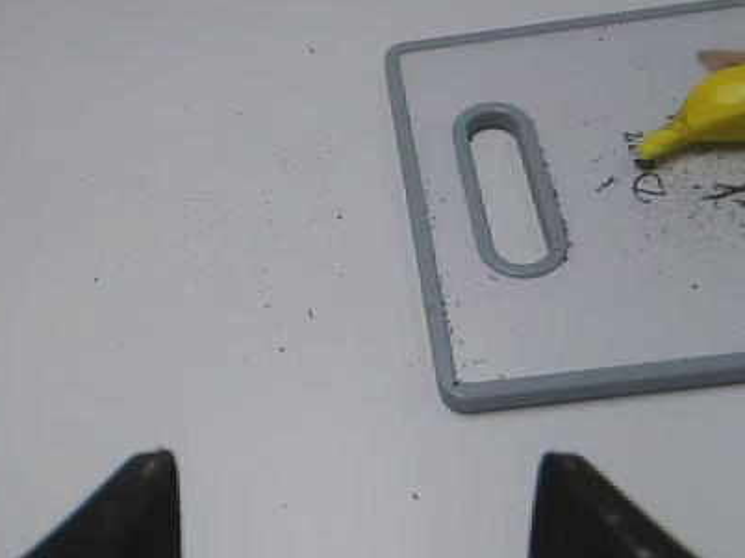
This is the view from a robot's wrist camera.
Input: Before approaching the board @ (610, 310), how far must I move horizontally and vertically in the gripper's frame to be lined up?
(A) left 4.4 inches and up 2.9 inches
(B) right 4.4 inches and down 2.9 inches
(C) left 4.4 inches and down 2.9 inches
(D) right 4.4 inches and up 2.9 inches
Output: (B) right 4.4 inches and down 2.9 inches
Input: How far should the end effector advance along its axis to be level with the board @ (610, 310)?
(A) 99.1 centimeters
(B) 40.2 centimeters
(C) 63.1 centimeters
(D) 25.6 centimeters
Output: (D) 25.6 centimeters
